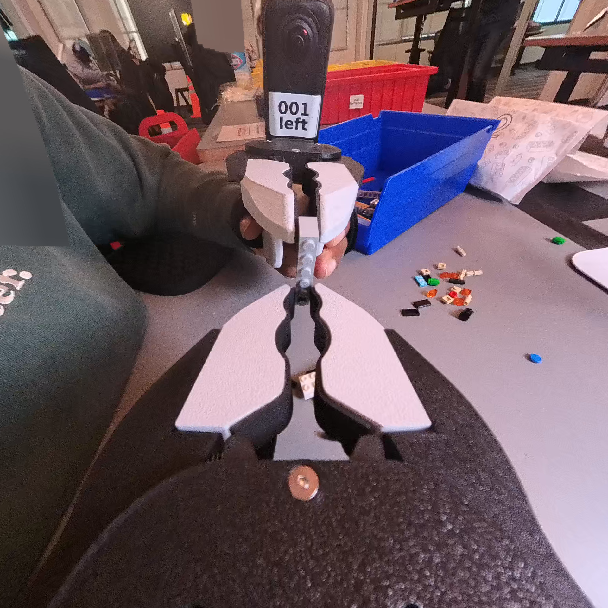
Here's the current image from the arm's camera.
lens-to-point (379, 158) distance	21 in.
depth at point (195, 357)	3 in.
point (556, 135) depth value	14 in.
